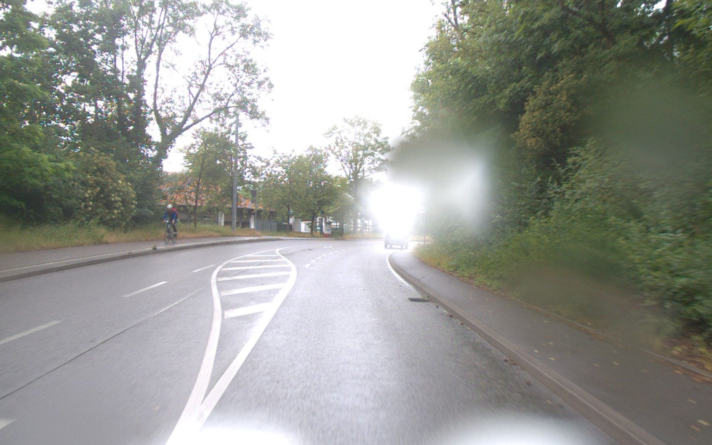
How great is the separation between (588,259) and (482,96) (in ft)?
30.0

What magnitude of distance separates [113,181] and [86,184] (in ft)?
3.87

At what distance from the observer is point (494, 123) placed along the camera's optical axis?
17.2m

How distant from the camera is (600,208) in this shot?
36.6ft

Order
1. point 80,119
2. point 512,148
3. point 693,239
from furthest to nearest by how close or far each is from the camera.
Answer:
point 80,119 → point 512,148 → point 693,239

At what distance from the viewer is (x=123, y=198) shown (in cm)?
3059

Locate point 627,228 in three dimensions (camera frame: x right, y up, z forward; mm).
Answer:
(4155, -86, 9941)

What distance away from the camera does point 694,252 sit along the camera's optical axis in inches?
293

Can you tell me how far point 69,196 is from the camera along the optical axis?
2904 centimetres

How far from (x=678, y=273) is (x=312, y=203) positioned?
58064 millimetres

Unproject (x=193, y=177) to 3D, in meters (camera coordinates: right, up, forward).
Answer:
(-11.03, 2.91, 44.51)

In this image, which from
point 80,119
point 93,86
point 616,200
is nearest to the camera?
point 616,200

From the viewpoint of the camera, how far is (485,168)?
19.1m

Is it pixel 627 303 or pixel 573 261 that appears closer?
pixel 627 303

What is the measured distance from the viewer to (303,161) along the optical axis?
6309cm

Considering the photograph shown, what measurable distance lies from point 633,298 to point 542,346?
1.79 m

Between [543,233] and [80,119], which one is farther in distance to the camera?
[80,119]

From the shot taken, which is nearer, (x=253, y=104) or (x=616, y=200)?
(x=616, y=200)

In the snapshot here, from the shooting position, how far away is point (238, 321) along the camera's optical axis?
10.1m

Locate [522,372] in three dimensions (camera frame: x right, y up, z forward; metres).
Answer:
(1.76, -1.51, 6.88)

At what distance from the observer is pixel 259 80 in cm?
4601

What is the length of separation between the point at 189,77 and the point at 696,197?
118ft

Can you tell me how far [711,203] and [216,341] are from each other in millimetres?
6109
